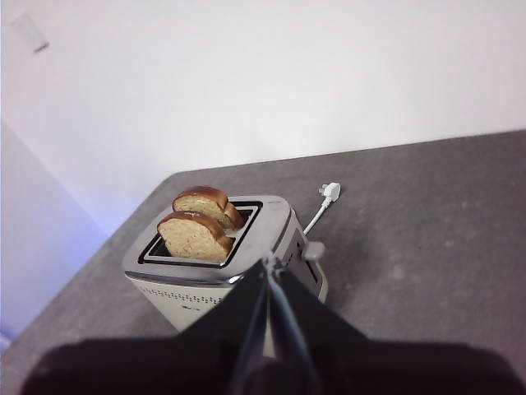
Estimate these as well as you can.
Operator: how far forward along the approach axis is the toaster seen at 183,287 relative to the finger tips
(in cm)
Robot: 27.4 cm
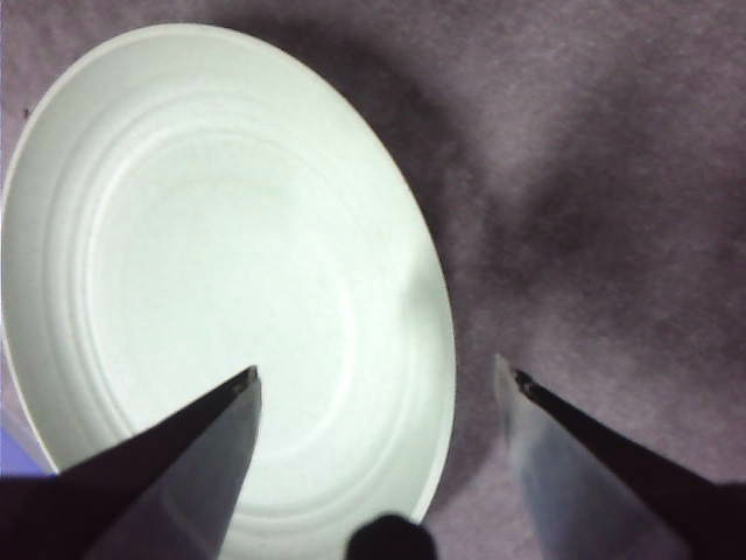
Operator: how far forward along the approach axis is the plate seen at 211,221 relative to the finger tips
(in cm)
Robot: 7.8 cm
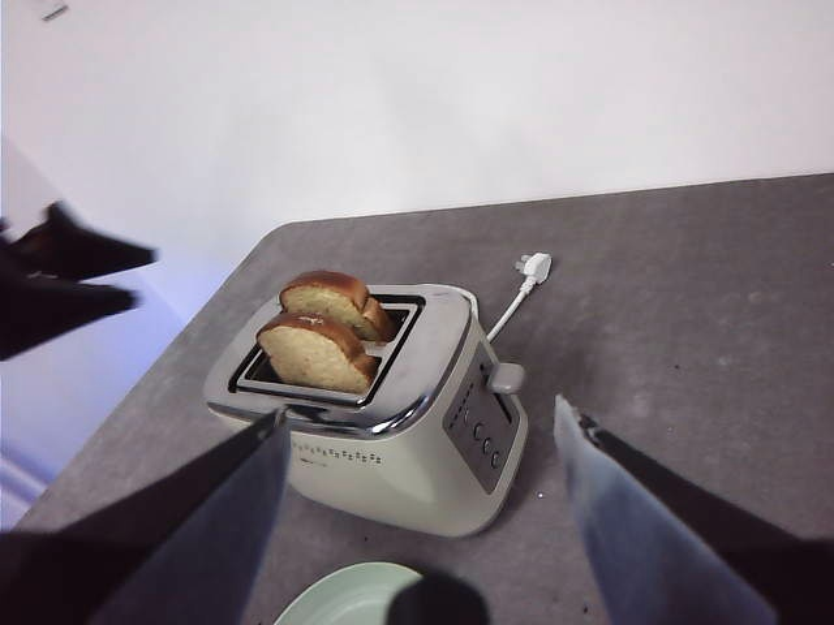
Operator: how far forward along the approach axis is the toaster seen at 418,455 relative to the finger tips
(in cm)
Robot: 25.0 cm
